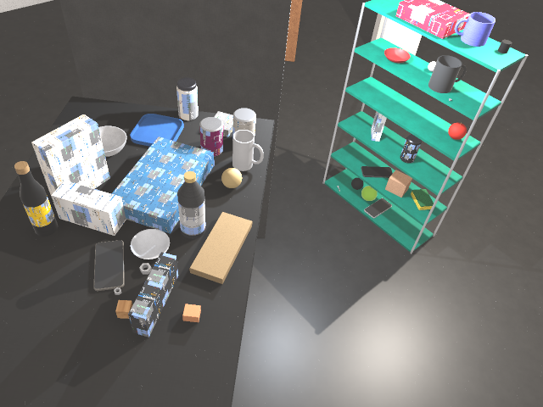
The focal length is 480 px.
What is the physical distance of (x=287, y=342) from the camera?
77.54 inches

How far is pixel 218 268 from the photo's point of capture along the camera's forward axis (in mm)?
1213

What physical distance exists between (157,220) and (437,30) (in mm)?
1232

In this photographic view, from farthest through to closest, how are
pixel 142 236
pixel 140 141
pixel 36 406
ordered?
pixel 140 141
pixel 142 236
pixel 36 406

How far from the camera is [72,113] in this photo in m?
1.639

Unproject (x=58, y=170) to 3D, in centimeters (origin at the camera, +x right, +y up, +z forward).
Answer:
(-56.9, 8.7, 125.0)

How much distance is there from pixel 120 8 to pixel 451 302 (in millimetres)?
1818

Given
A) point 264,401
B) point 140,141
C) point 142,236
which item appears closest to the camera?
point 142,236

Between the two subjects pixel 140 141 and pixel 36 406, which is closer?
pixel 36 406

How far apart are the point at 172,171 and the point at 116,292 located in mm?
405

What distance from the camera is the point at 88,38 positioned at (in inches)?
64.80

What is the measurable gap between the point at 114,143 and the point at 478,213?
6.389ft

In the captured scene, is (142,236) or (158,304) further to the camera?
(142,236)

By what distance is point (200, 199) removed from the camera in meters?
1.206

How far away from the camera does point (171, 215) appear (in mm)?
1278

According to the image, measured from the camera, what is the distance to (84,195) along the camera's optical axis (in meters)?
1.252

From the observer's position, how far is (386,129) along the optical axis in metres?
2.352

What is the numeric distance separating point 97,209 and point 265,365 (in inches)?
40.02

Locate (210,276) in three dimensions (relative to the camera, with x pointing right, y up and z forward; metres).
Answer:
(-0.154, -0.186, 1.201)

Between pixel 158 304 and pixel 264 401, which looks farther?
pixel 264 401

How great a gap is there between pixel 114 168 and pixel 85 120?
21.8cm

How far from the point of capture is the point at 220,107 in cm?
180.4

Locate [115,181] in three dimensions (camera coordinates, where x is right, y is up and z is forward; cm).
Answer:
(-47.3, 6.5, 142.7)
